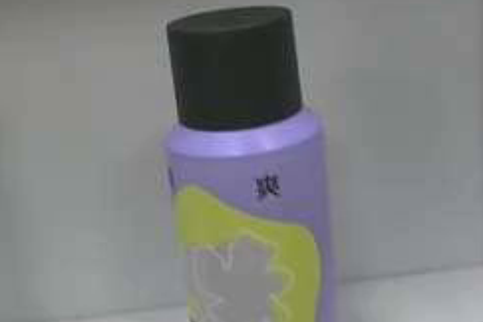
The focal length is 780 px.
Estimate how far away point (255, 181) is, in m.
0.201
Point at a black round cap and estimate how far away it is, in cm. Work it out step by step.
Pixel: (235, 64)
Edges: (174, 76), (296, 61)
Size in the image = √((296 − 174)² + (76 − 61)²) = 123 px
Real size ≈ 3.2 cm
Depth = focal length × real size ÷ size in the image = 780 × 3.2 ÷ 123 = 20.3 cm
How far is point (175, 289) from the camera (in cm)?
30.8
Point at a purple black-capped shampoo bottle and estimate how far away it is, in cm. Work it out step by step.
Pixel: (247, 144)
Edges: (177, 221), (327, 209)
Size in the image = √((327 − 177)² + (221 − 209)²) = 150 px
Real size ≈ 4.1 cm
Depth = focal length × real size ÷ size in the image = 780 × 4.1 ÷ 150 = 21.3 cm
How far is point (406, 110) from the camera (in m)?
0.290
